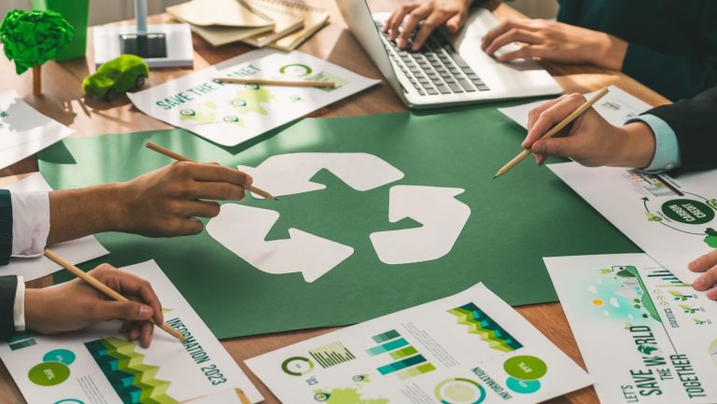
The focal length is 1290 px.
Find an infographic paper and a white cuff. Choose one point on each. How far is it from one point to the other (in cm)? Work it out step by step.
Infographic paper: at (246, 99), depth ≈ 181.4 cm
White cuff: at (30, 223), depth ≈ 146.9 cm
Difference across the image ≈ 27.5 cm
Depth difference = 181.4 - 146.9 = 34.5 cm
Distance = √(difference across the image² + depth difference²) = √(27.5² + 34.5²) = 44.1 cm
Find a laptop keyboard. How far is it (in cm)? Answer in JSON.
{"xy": [433, 66], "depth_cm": 193.4}
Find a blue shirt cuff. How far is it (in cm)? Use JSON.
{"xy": [661, 144], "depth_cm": 169.7}
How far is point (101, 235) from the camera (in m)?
1.51
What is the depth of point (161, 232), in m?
1.49
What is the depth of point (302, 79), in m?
1.89
